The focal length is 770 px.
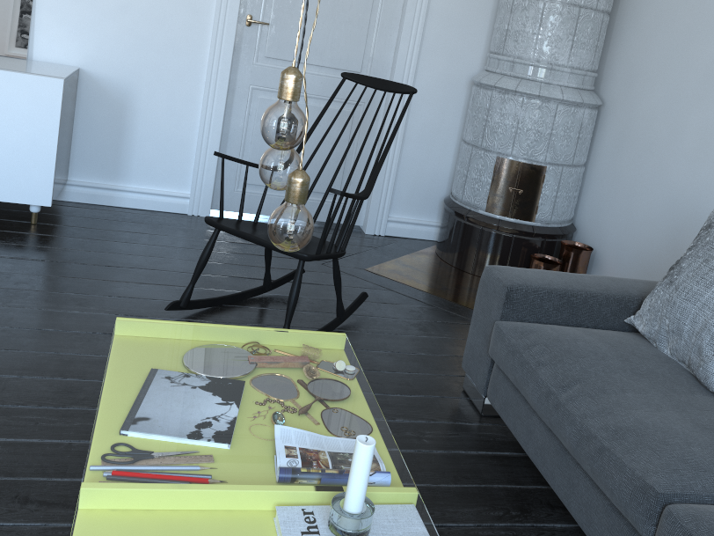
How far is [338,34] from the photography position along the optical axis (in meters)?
4.31

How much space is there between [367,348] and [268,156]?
1886mm

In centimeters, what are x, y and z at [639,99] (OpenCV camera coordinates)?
(144, -86, 384)

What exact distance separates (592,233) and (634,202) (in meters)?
0.40

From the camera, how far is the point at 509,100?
3.98 metres

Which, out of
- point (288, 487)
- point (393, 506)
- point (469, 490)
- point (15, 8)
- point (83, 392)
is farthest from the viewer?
point (393, 506)

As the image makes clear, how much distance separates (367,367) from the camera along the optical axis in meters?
2.93

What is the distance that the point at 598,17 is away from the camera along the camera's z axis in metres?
3.89

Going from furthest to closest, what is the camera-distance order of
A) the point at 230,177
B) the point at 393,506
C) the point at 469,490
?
the point at 393,506 → the point at 230,177 → the point at 469,490

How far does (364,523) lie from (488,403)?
154 centimetres

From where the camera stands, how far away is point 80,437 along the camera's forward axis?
2208 mm

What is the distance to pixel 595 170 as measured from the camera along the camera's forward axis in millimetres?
4204

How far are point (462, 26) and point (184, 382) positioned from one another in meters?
6.82

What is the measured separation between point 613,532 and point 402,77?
3034 mm

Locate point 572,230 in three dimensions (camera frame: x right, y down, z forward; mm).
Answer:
(1205, -210, 4294)

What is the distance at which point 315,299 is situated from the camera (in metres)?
3.49

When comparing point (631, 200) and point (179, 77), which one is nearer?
point (631, 200)

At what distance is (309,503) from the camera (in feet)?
35.3

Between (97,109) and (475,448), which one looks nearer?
(475,448)

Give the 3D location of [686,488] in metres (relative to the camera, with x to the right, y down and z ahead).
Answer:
(0.72, 0.48, 1.75)

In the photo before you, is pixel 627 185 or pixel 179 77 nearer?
pixel 627 185

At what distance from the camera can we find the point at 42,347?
266 centimetres

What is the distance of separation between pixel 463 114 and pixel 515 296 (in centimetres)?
224
